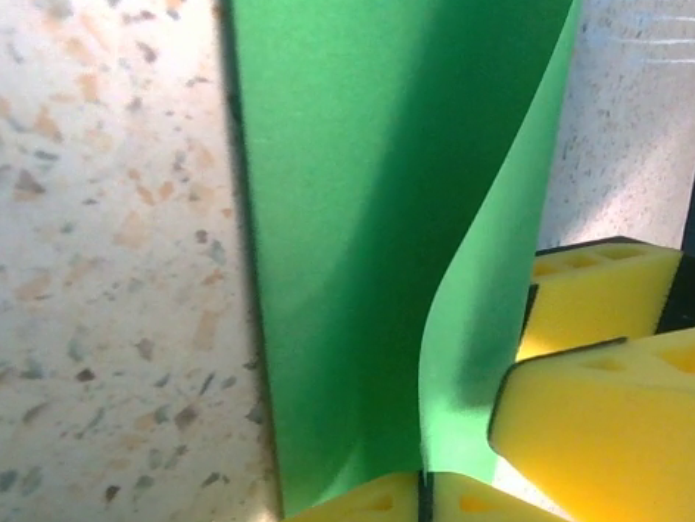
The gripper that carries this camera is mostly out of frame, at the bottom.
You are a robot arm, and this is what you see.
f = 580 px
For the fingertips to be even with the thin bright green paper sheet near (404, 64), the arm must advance 2.8 cm.
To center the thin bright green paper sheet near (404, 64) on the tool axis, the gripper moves 0.4 cm to the left and 6.4 cm up.
